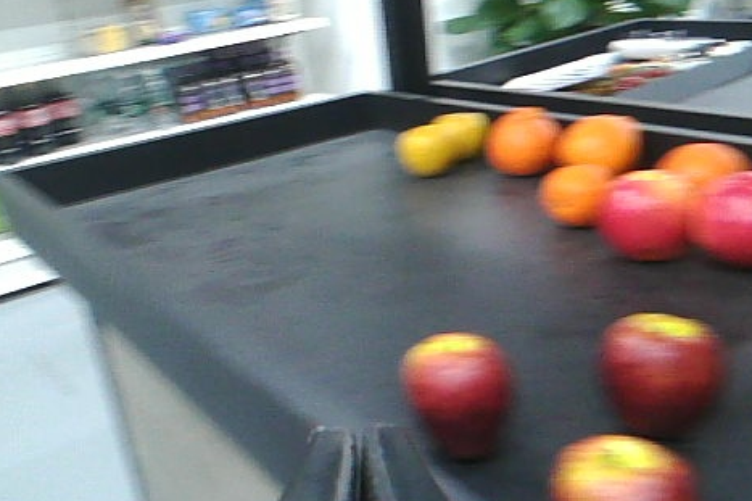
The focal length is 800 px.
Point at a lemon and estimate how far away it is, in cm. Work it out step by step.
Location: (425, 152)
Edges: (398, 157), (453, 145)
Size in the image = sqrt((453 - 398)^2 + (157 - 145)^2) = 56 px
Real size: about 8.4 cm
Depth = focal length * real size / size in the image = 800 * 8.4 / 56 = 120.0 cm
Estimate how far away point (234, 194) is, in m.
1.24
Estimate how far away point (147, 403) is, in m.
1.16
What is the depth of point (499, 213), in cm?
102.1
